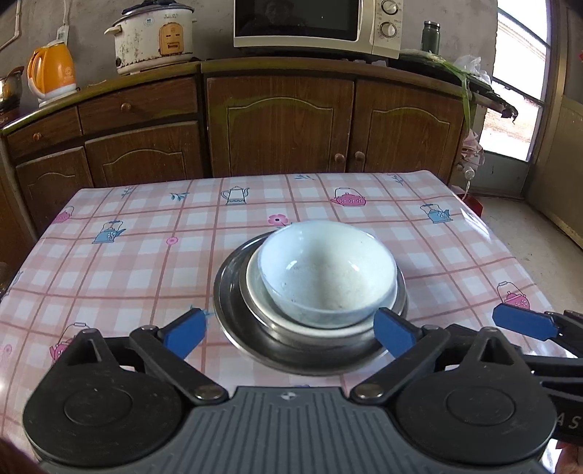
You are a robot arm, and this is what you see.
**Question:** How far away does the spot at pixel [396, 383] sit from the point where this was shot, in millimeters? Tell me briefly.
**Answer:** In this image, the depth of the spot at pixel [396, 383] is roughly 61mm.

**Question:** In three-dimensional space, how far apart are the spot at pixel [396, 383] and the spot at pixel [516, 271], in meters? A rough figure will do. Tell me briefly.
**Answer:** The distance from the spot at pixel [396, 383] to the spot at pixel [516, 271] is 0.45m.

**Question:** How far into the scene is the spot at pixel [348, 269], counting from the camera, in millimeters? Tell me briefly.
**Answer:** Looking through the camera, the spot at pixel [348, 269] is about 273mm away.

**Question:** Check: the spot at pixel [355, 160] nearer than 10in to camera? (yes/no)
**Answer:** no

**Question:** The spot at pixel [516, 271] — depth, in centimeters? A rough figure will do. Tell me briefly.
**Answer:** The spot at pixel [516, 271] sits 34cm from the camera.

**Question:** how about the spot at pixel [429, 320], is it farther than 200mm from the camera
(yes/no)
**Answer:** yes

